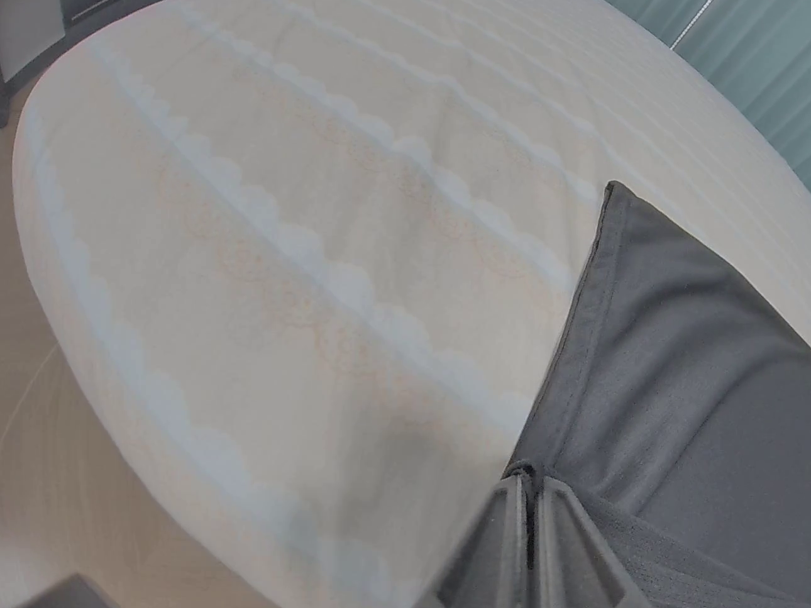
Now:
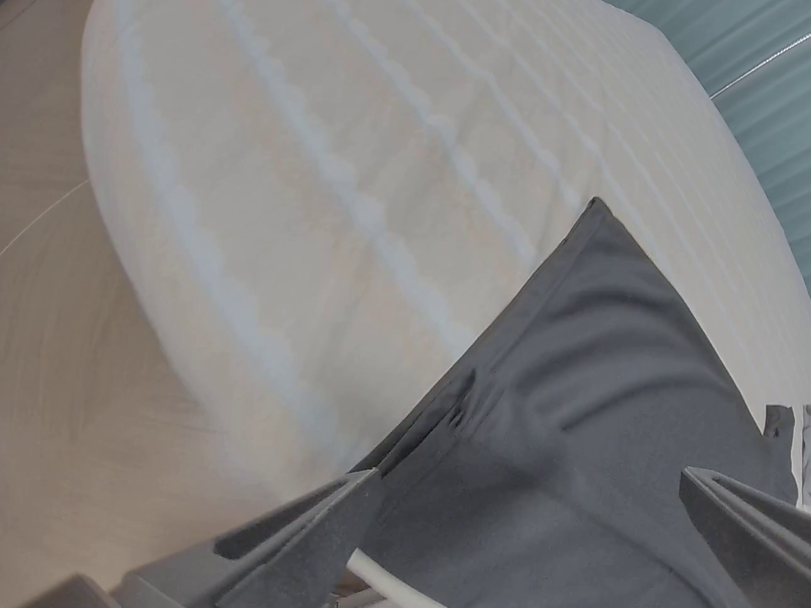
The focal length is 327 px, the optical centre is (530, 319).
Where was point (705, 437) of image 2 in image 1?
[797, 415]
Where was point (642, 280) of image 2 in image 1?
[691, 262]
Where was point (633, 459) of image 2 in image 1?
[739, 473]
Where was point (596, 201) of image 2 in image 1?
[613, 186]
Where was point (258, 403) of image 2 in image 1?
[289, 571]
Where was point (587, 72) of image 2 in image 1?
[550, 52]
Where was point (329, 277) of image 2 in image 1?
[321, 389]
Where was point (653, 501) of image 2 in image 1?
[768, 509]
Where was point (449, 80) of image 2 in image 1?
[404, 96]
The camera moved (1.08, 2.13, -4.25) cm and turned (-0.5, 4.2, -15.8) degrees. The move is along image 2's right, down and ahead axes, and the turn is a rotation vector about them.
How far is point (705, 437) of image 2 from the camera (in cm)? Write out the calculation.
Same point in image 1: (797, 415)
Lens distortion: too large to triangulate
Estimated depth ~ 28.0 cm
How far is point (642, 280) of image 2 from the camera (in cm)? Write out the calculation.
Same point in image 1: (691, 262)
Lens distortion: too large to triangulate
Estimated depth ~ 26.9 cm
